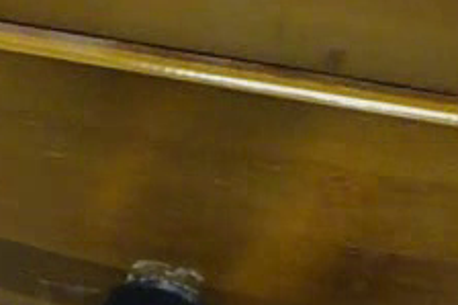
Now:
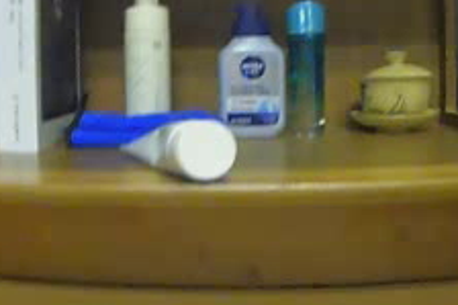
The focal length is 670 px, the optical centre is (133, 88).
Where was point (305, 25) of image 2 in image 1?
out of view
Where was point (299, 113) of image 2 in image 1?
out of view
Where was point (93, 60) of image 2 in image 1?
out of view
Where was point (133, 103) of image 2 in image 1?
out of view
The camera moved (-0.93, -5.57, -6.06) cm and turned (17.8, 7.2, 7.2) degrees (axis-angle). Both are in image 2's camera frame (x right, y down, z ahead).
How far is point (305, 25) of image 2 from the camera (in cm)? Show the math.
Match in image 1: out of view, so can't triangulate
Depth ≈ 61.0 cm
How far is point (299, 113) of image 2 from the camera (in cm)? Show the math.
Match in image 1: out of view, so can't triangulate
Depth ≈ 61.7 cm
